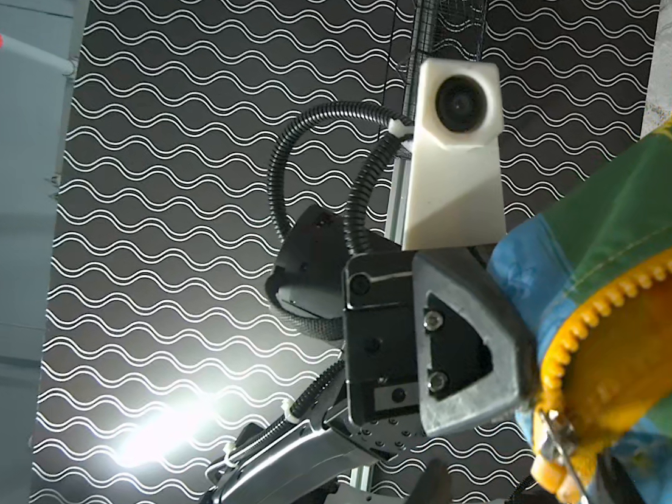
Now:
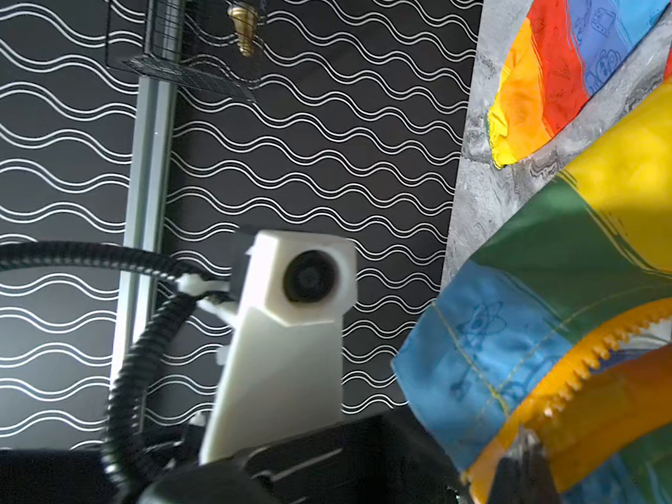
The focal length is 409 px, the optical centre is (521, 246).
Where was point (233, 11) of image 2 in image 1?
hidden
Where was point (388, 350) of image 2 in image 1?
hidden
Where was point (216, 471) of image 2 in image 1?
moved
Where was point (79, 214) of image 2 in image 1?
hidden
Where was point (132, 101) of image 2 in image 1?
[390, 176]
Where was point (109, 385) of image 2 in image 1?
hidden
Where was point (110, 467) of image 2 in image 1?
moved
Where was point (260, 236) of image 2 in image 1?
moved
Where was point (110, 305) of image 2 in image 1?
hidden
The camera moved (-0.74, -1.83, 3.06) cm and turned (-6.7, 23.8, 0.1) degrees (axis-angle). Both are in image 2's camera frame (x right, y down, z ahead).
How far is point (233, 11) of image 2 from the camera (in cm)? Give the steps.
Same point in image 1: hidden, so can't triangulate
Estimated depth ≈ 43.3 cm
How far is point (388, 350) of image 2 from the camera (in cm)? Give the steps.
Same point in image 1: hidden, so can't triangulate
Estimated depth ≈ 69.8 cm
